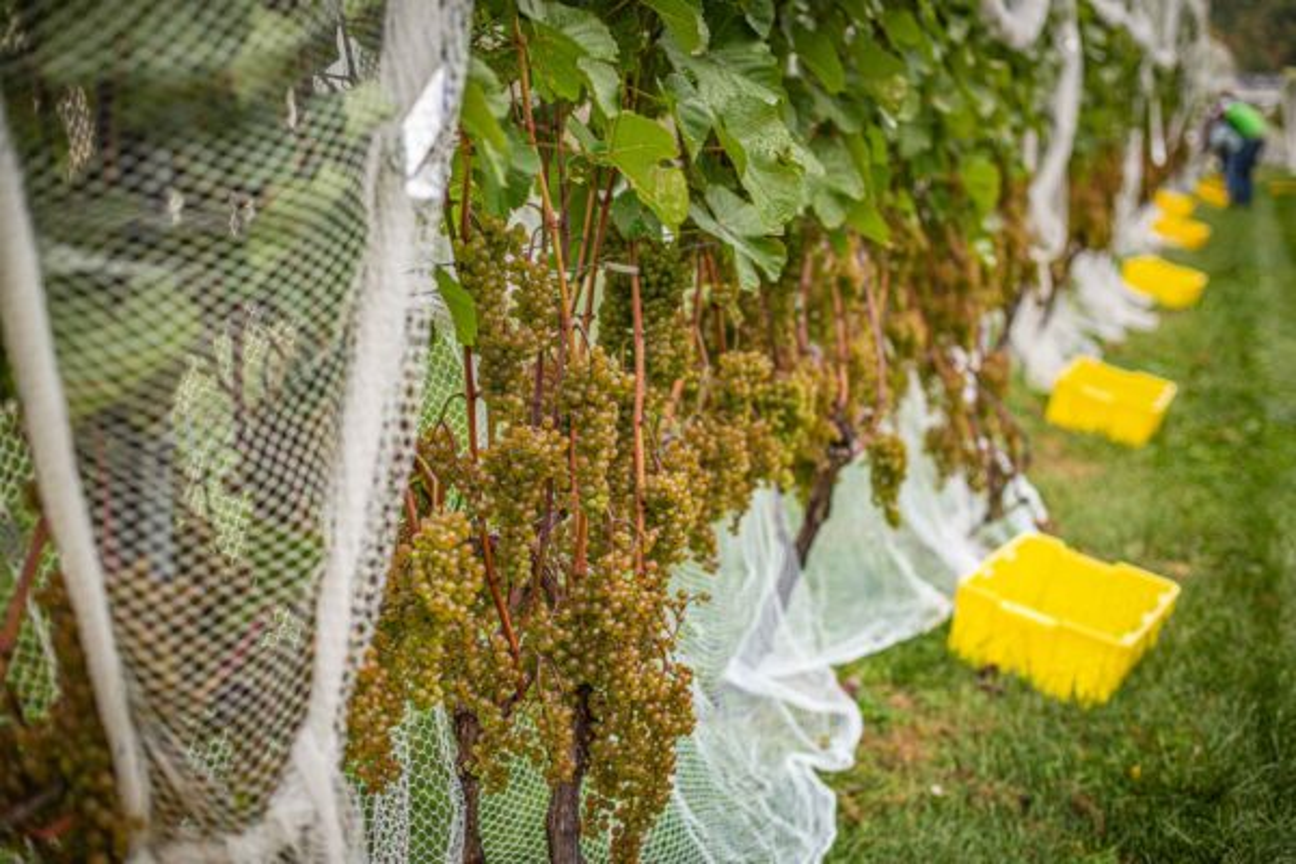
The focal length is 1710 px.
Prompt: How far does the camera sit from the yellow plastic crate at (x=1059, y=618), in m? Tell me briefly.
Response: 3.95 m, roughly.

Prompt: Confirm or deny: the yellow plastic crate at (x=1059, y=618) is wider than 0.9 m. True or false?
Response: False.

